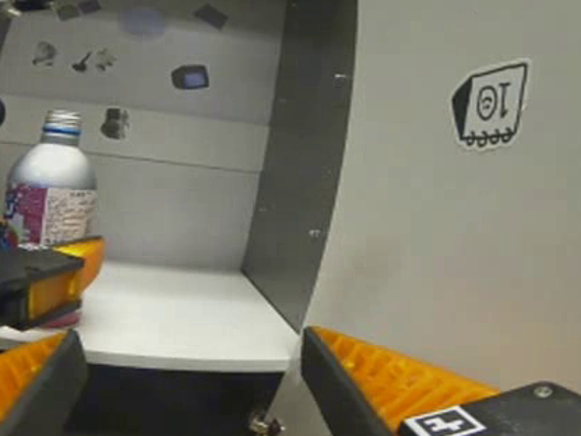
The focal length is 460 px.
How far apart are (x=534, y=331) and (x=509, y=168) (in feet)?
0.23

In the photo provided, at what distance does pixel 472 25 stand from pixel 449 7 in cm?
2.6

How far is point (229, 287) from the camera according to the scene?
20.29 inches

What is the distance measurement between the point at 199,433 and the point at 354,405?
19.25 inches

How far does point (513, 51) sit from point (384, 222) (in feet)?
0.42

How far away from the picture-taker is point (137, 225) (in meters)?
0.54

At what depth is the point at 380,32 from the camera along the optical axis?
0.876 feet

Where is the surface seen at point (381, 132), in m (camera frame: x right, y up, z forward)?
(0.057, 0.057, 0.263)

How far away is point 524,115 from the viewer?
15.0 cm

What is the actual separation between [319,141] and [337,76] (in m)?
0.07

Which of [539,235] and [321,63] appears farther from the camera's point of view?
[321,63]

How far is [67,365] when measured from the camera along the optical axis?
0.420ft

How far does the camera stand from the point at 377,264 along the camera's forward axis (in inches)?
9.88

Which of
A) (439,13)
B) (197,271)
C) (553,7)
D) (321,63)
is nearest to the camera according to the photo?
(553,7)

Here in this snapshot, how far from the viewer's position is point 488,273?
16.5cm

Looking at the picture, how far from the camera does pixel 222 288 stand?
505 mm

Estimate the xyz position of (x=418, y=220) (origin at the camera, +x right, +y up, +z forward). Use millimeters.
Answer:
(65, -2, 219)

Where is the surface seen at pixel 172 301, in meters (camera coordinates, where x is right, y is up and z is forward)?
(-0.114, -0.097, 0.430)

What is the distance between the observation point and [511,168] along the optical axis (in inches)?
6.21

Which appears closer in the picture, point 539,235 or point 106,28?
point 539,235

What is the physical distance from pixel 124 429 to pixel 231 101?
1.640 ft

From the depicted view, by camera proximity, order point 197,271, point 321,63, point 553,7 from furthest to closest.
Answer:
point 197,271 > point 321,63 > point 553,7

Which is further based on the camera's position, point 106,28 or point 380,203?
point 106,28
